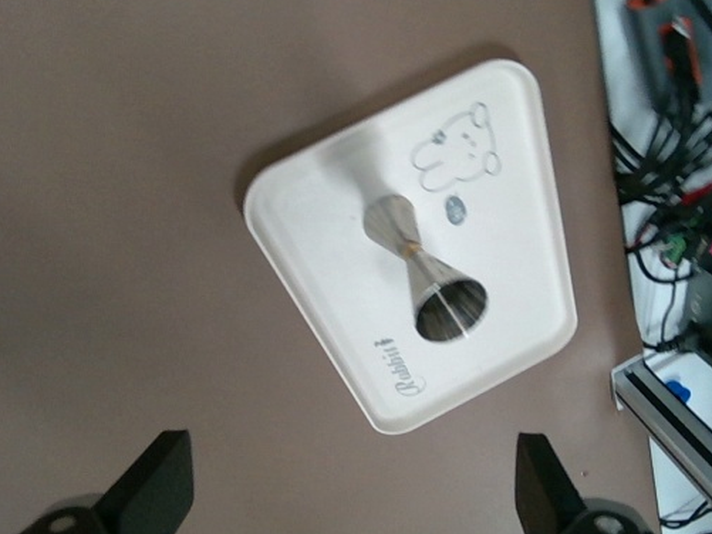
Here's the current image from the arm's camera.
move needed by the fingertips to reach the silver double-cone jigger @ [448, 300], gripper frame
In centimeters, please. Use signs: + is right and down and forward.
(4.5, -2.4, 15.7)
